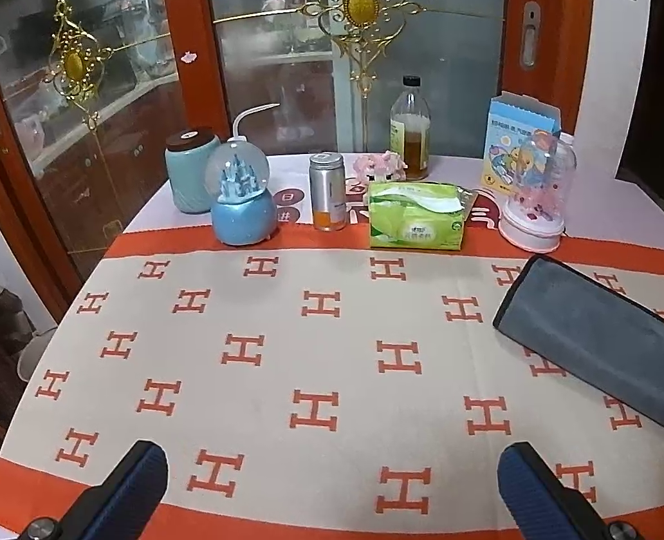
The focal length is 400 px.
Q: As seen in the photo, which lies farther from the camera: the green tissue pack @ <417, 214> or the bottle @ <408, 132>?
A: The bottle.
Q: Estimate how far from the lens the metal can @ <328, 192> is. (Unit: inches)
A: 22.8 in.
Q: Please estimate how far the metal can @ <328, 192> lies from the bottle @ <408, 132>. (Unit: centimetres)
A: 22.3 cm.
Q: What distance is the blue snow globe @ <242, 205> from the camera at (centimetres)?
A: 56.0 cm.
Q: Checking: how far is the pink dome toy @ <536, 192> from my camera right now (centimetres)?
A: 52.3 cm.
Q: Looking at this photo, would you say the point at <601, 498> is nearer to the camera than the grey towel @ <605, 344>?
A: Yes.
